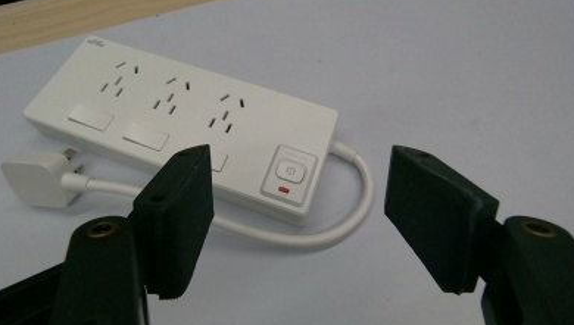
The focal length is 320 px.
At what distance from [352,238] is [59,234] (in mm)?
198

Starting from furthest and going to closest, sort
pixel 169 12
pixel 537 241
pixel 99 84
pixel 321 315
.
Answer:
pixel 169 12
pixel 99 84
pixel 321 315
pixel 537 241

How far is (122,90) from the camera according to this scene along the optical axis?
0.235 metres

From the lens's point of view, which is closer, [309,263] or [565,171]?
[309,263]

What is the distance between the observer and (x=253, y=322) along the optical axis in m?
0.192

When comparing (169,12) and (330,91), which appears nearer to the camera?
(330,91)

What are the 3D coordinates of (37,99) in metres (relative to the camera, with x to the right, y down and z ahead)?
(-0.183, -0.046, 0.228)

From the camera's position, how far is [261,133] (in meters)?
0.223

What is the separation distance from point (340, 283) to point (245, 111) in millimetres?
134

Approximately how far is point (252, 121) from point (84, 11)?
0.248 meters

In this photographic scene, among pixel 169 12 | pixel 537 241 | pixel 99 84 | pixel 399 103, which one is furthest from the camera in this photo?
pixel 169 12

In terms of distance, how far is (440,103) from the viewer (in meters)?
0.271

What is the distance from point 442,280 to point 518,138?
23.2 cm

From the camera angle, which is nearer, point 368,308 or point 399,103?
point 368,308

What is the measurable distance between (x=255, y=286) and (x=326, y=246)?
5.3 centimetres

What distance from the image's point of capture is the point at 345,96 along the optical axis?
0.271 metres

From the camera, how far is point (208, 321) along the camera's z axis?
191mm

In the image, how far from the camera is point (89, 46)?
0.829 feet

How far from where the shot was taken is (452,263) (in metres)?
0.081

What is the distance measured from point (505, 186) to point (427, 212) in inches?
7.67

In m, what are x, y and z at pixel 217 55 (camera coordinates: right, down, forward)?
(-0.063, -0.096, 0.285)

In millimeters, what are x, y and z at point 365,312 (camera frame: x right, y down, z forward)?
(49, 93, 198)

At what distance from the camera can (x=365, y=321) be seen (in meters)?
0.195
